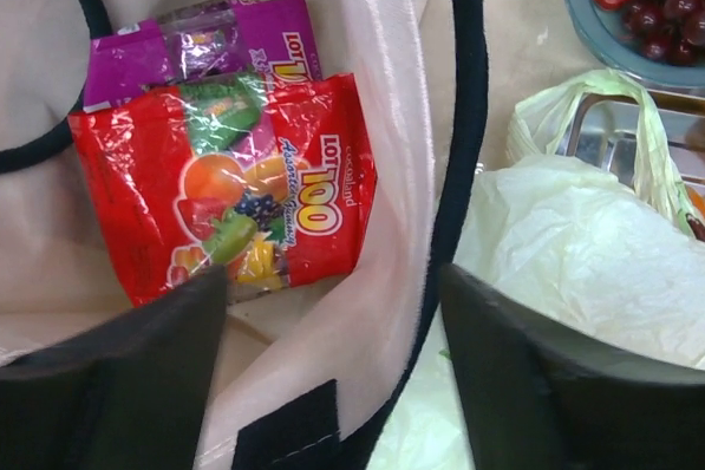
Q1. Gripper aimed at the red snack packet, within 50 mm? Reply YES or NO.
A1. NO

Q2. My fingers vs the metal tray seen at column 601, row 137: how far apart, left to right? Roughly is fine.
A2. Close to 198 mm right.

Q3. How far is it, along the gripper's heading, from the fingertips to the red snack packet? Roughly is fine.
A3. 111 mm or so.

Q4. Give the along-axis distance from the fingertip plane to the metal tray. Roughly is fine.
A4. Looks like 183 mm.

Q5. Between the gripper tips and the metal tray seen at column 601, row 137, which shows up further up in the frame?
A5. In the frame, the metal tray seen at column 601, row 137 appears further up.

